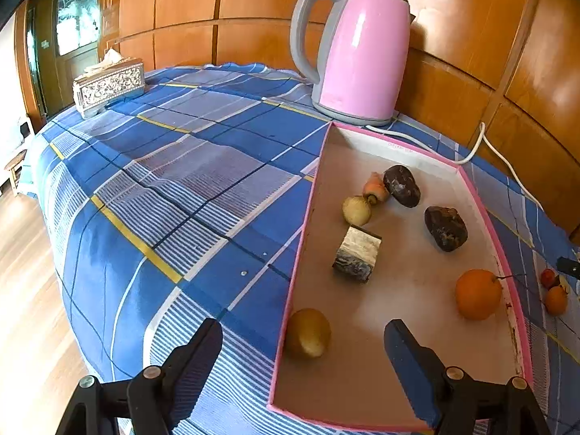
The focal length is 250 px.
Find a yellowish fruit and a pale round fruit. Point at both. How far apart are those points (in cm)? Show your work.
Yellowish fruit: at (308, 332), depth ~ 11.7 cm
Pale round fruit: at (356, 210), depth ~ 18.3 cm
Offset across the image ~ 8.0 cm
Depth offset = 18.3 - 11.7 = 6.6 cm
Straight-line distance = sqrt(offset across the image**2 + depth offset**2) = sqrt(8.0**2 + 6.6**2) = 10.4 cm
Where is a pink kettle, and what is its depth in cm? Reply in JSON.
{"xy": [358, 47], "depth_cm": 25.1}
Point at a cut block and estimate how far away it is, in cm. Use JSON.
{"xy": [358, 254], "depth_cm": 14.7}
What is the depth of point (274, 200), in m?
0.207
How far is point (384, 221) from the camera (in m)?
0.209
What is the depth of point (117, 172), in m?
0.206
